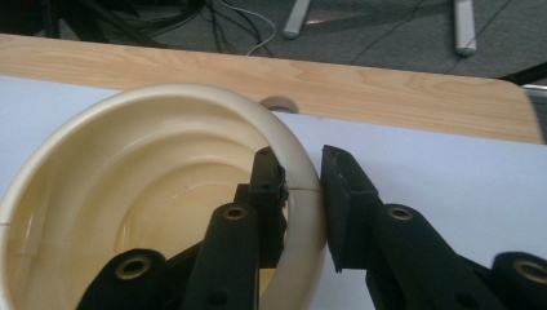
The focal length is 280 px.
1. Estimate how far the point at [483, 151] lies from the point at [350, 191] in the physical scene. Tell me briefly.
Estimated: 22.3 cm.
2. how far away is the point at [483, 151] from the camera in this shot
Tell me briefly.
Close to 23.0 cm.
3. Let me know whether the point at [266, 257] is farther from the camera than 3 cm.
Yes
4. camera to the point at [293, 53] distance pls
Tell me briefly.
126.4 cm from the camera.
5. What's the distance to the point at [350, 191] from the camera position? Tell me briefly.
Maybe 7.0 cm.
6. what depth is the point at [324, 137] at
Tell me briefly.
Estimated at 25.5 cm.
